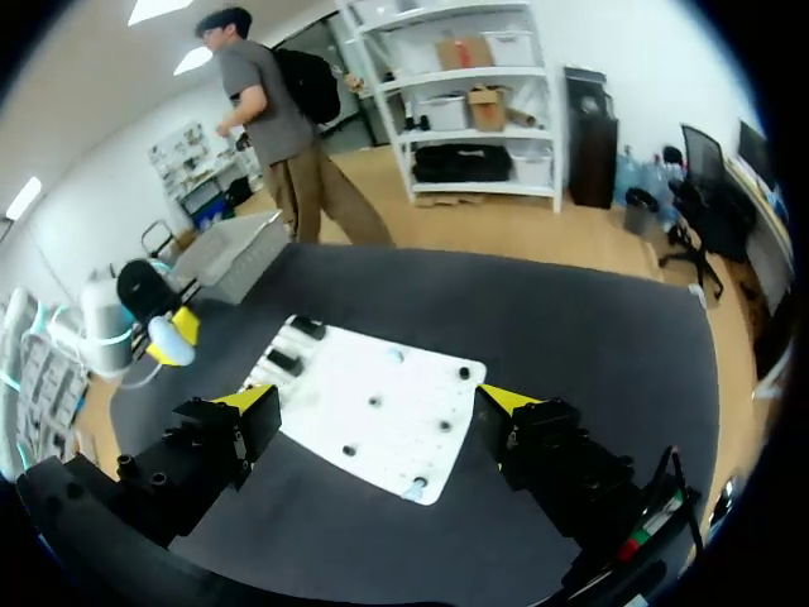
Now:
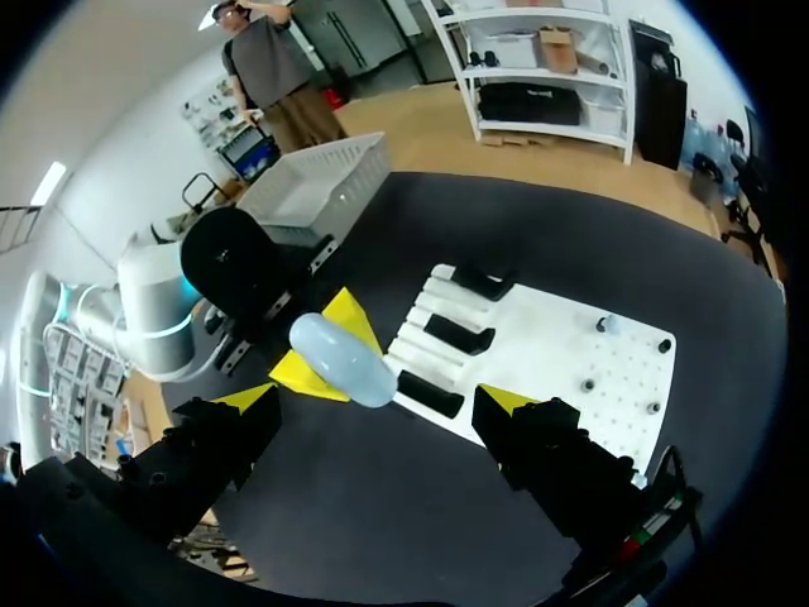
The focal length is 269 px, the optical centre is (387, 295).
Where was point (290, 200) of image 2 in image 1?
[216, 262]
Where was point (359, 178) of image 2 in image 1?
[257, 250]
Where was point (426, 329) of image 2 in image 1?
[269, 358]
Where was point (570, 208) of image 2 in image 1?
[406, 264]
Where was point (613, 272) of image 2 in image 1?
[426, 314]
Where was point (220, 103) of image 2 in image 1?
[185, 151]
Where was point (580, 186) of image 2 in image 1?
[504, 240]
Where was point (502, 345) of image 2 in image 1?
[315, 372]
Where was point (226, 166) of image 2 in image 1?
[184, 216]
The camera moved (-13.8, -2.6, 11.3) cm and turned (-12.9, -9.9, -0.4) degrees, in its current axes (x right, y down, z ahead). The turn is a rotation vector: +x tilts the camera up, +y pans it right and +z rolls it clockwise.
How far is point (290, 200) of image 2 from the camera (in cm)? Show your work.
In image 1: (216, 262)
Lens distortion: too large to triangulate
Depth ≈ 58.7 cm
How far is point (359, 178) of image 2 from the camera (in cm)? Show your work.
In image 1: (257, 250)
Lens distortion: too large to triangulate
Depth ≈ 40.4 cm
